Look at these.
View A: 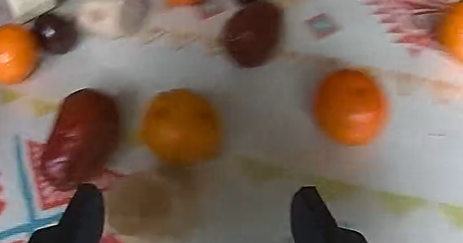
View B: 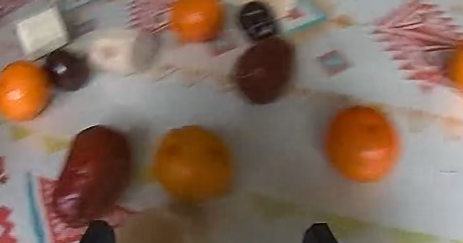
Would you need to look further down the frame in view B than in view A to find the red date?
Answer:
yes
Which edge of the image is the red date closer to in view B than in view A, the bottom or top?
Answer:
bottom
